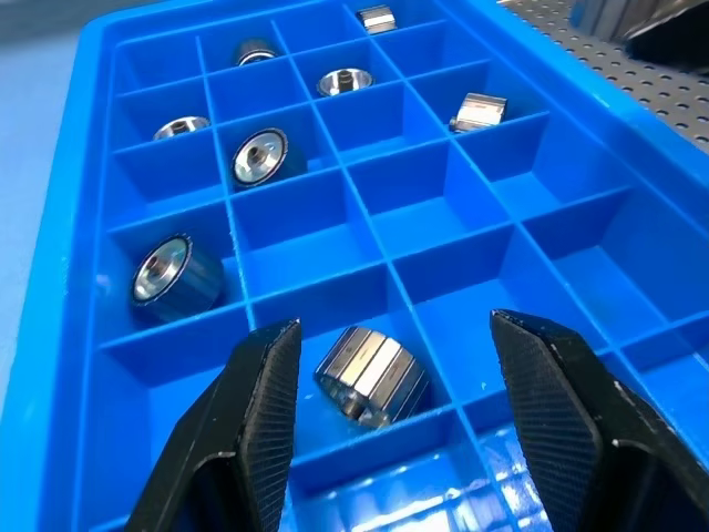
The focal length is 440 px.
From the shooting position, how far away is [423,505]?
13.9cm

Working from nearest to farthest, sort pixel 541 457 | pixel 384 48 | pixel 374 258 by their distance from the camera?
1. pixel 541 457
2. pixel 374 258
3. pixel 384 48

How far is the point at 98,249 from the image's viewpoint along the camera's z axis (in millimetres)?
163

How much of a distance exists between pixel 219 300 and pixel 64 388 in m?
0.081

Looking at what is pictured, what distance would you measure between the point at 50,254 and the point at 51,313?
0.027 metres

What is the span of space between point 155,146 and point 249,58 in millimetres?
86

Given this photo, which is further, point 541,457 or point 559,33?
point 559,33

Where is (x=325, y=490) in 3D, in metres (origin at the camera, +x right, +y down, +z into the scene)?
(-0.010, 0.073, 0.143)

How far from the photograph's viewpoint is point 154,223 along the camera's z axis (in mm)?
180

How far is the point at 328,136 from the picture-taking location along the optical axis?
0.697 feet

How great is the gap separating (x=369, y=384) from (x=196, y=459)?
85 millimetres

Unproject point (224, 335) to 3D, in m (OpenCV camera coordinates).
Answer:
(-0.048, 0.024, 0.160)

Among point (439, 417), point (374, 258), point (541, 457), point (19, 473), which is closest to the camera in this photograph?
point (541, 457)

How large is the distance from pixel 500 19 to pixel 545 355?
0.675 ft

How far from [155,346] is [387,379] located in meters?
0.080

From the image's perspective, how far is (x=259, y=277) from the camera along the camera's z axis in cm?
20.0

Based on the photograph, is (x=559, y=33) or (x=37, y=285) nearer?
(x=37, y=285)

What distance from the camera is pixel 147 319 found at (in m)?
0.175

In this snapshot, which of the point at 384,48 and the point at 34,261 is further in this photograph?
the point at 384,48

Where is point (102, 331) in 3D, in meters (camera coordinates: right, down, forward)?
(-0.085, 0.021, 0.145)

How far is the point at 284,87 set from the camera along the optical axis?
0.822 feet

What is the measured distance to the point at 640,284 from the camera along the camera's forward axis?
0.176m

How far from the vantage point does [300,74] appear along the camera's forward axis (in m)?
0.245
